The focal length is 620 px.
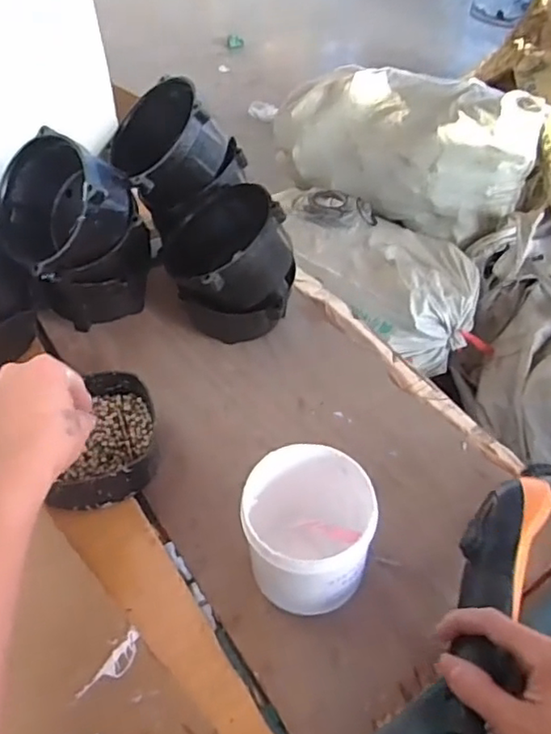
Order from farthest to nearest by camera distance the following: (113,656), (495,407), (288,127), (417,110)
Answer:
1. (288,127)
2. (417,110)
3. (495,407)
4. (113,656)

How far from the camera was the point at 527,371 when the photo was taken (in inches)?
55.47

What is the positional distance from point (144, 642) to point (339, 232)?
1332mm

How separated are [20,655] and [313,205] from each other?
1385 mm

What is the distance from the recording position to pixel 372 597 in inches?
19.86

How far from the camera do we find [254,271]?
0.588 metres

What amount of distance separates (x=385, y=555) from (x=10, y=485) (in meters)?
0.306

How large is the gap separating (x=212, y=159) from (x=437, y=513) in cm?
42.3

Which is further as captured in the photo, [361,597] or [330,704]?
[361,597]

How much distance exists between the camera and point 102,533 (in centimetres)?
53.0

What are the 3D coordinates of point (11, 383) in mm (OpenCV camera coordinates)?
(-195, 12, 455)

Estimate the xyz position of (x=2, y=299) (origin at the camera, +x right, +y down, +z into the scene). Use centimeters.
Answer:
(-27.2, -6.7, 61.5)

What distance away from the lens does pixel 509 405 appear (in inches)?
55.71

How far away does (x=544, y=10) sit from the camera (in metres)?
1.868

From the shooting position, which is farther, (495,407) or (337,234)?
(337,234)

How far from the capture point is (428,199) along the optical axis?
1.570m

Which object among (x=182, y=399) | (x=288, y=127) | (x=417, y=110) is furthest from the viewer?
(x=288, y=127)

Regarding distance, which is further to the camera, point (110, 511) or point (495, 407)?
point (495, 407)

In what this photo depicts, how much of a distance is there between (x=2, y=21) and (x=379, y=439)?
1.852 feet

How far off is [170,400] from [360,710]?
33.0 centimetres

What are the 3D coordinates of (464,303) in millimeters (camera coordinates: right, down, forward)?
(438, -149, 1434)

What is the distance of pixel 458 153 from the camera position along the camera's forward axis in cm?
153.4

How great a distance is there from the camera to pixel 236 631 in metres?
0.487
